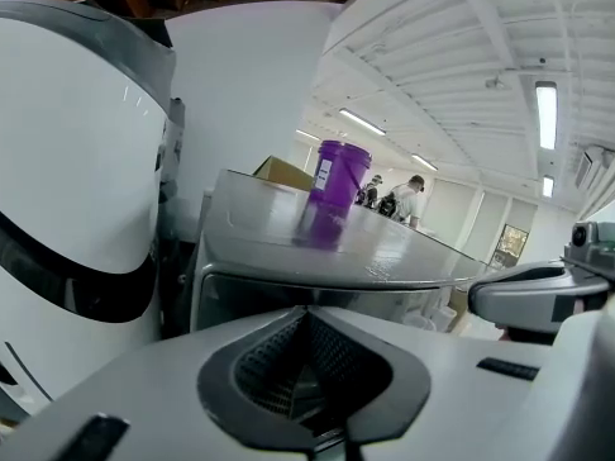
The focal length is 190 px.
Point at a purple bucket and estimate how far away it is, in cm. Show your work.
Location: (342, 169)
Opposite edges: (316, 169), (362, 179)
Size in the image = √((362 − 316)² + (179 − 169)²) = 47 px
Actual size ≈ 13.8 cm
Depth = focal length × actual size / size in the image = 190 × 13.8 / 47 = 55.8 cm
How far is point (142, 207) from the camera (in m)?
0.28
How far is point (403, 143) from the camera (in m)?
4.64
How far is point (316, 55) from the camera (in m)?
1.41
